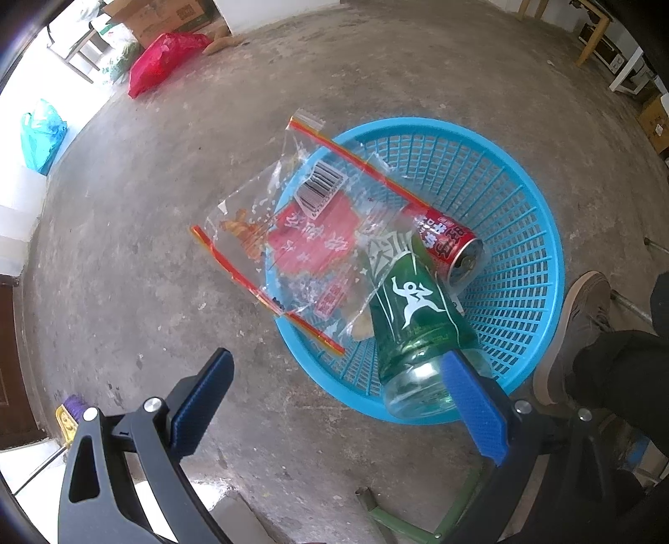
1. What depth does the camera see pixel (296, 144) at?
around 173 millimetres
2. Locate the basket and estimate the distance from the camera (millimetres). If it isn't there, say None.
(527, 234), 198 millimetres
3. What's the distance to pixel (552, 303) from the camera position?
around 161 millimetres
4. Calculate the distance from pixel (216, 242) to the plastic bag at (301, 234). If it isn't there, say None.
around 61 millimetres
